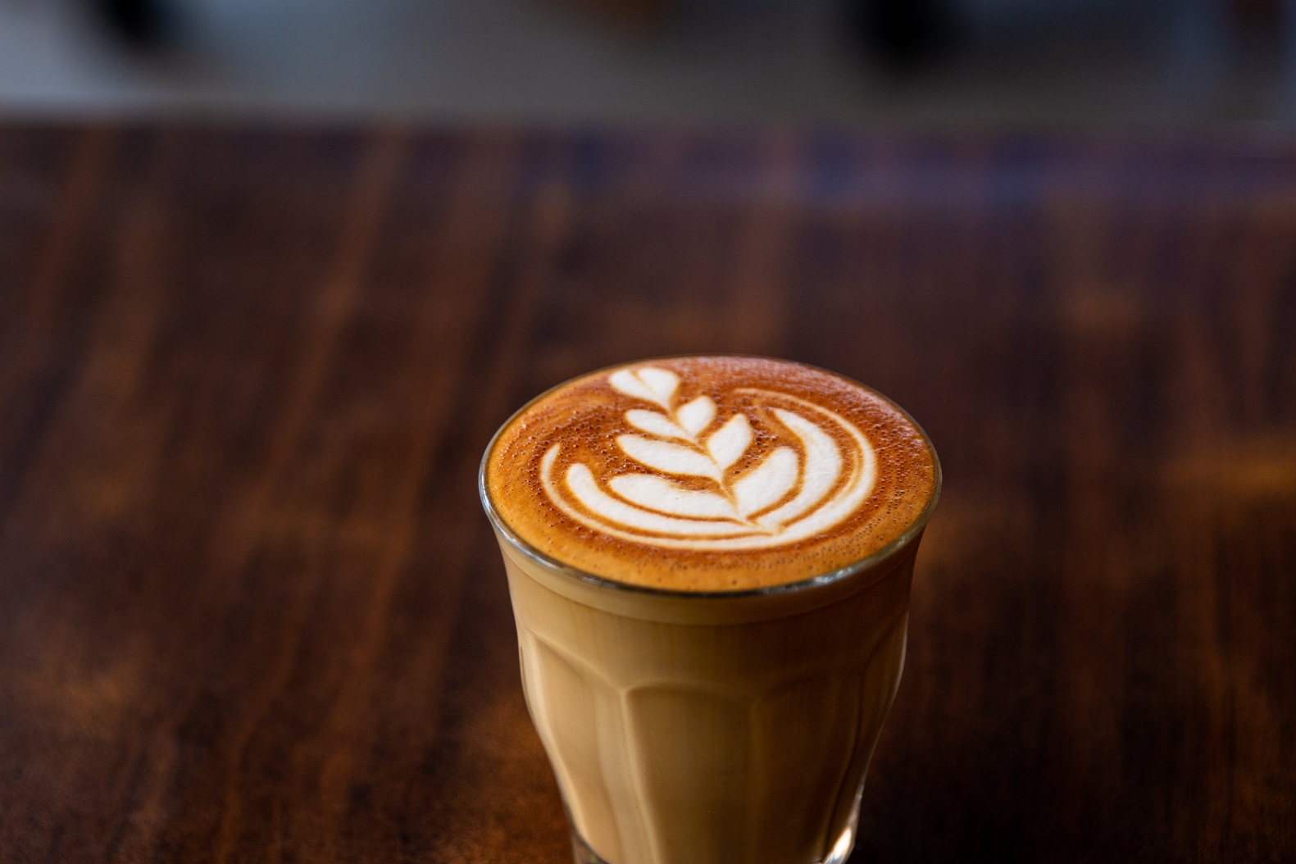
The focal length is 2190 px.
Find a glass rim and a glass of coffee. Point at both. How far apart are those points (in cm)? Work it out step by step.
Glass rim: at (705, 593), depth ≈ 37.9 cm
Glass of coffee: at (710, 617), depth ≈ 38.4 cm
Offset across the image ≈ 0.4 cm
Depth offset = 38.4 - 37.9 = 0.5 cm
Straight-line distance = √(offset across the image² + depth offset²) = √(0.4² + 0.5²) = 0.6 cm
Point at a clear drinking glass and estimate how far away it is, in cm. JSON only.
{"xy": [710, 725], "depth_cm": 40.5}
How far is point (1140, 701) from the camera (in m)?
0.501
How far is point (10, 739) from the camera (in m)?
0.480
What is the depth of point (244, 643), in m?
0.511
